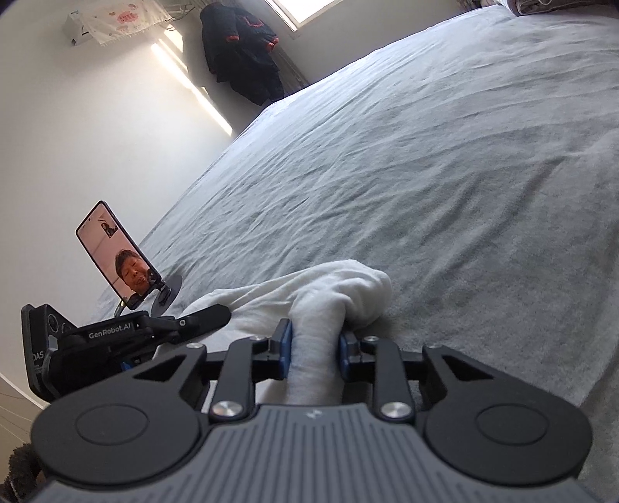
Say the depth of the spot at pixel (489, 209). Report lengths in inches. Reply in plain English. The distance between the lens and the spot at pixel (489, 209) is 5.8 inches.
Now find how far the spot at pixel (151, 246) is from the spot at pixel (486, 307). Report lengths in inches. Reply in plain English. The spot at pixel (486, 307) and the spot at pixel (151, 246) are 38.4 inches apart.
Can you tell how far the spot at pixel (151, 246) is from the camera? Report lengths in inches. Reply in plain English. Seen from the camera, the spot at pixel (151, 246) lies at a depth of 34.0 inches.
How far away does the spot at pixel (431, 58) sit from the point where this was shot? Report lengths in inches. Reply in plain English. From where the picture was taken, the spot at pixel (431, 58) is about 19.2 inches away.
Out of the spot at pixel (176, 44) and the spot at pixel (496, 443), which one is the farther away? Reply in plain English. Of the spot at pixel (176, 44) and the spot at pixel (496, 443), the more remote from the camera is the spot at pixel (176, 44).
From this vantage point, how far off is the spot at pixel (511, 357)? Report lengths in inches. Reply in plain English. Relative to the camera, the spot at pixel (511, 357) sits at a depth of 3.6 inches.
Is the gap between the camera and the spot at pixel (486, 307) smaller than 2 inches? No
